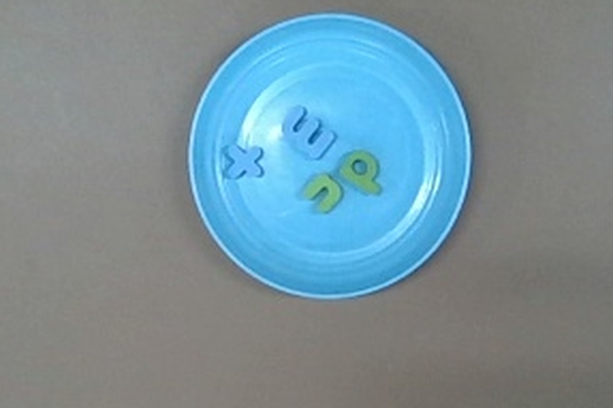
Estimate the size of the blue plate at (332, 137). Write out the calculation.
Physical size ≈ 19.7 cm
Edge pixels: (232, 254), (430, 56)
Apparent size = √((430 − 232)² + (254 − 56)²) = 280 px
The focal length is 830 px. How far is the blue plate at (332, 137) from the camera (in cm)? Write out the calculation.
Depth = focal length × physical size ÷ apparent size = 830 × 19.7 ÷ 280 = 58.4 cm
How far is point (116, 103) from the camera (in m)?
0.609
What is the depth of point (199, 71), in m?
0.604
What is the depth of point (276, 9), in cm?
59.5
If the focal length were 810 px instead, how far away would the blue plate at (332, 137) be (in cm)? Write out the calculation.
Depth = focal length × physical size ÷ apparent size = 810 × 19.7 ÷ 280 = 57.0 cm
